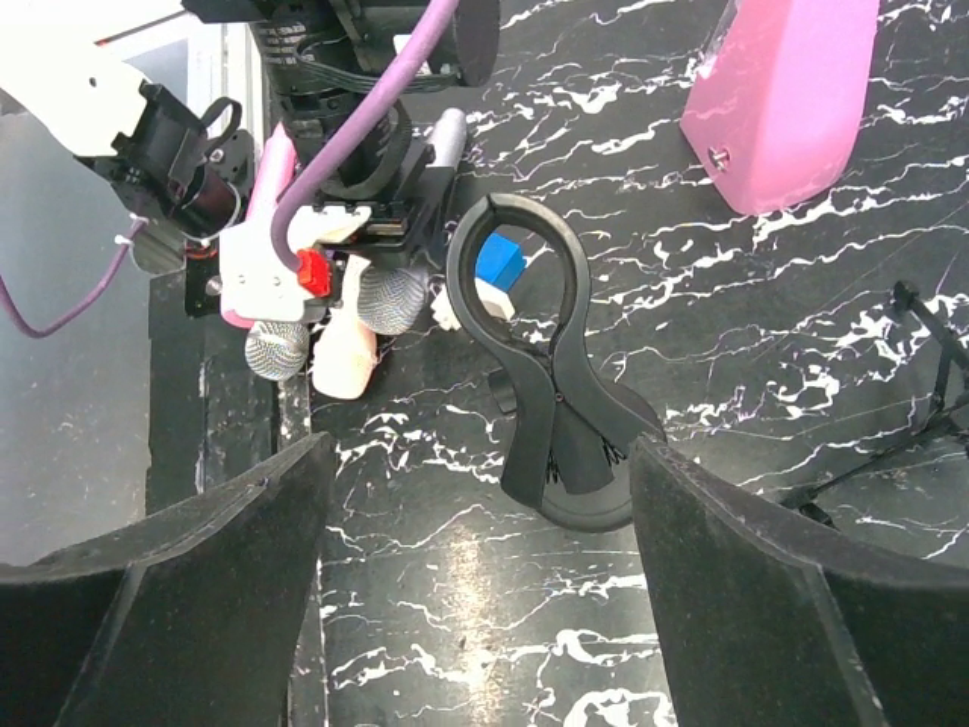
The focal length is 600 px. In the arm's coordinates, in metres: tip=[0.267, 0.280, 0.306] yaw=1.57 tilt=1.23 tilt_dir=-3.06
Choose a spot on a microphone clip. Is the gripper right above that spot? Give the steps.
Microphone clip: pixel (580, 423)
Spot straight below the gripper: (520, 488)
Gap right in the picture ≈ 0.023 m
Gap up in the picture ≈ 0.019 m
Picture right, in the arm's axes = (cos(yaw), sin(yaw)) = (cos(1.57), sin(1.57)) = (0.001, 1.000)
Picture up, in the arm's axes = (-sin(yaw), cos(yaw)) = (-1.000, 0.001)
Move = gap right × picture right + gap up × picture up = 0.023 × (0.001, 1.000) + 0.019 × (-1.000, 0.001) = (-0.019, 0.023) m
Target = tip + move = (0.267, 0.280) + (-0.019, 0.023) = (0.248, 0.303) m
Length of the move = √((-0.019)² + 0.023²) = 0.030 m
Lined up (within 0.02 m)? 0.030 ≥ 0.02, so no
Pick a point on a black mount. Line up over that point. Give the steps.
Black mount: pixel (947, 420)
Spot straight below the gripper: (520, 488)
Gap right in the picture ≈ 0.229 m
Gap up in the picture ≈ 0.060 m
Picture right, in the arm's axes = (cos(yaw), sin(yaw)) = (cos(1.57), sin(1.57)) = (0.001, 1.000)
Picture up, in the arm's axes = (-sin(yaw), cos(yaw)) = (-1.000, 0.001)
Move = gap right × picture right + gap up × picture up = 0.229 × (0.001, 1.000) + 0.060 × (-1.000, 0.001) = (-0.060, 0.229) m
Target = tip + move = (0.267, 0.280) + (-0.060, 0.229) = (0.207, 0.509) m
Length of the move = √((-0.060)² + 0.229²) = 0.237 m
Lined up to begin with (within 0.02 m)? 0.237 ≥ 0.02, so no
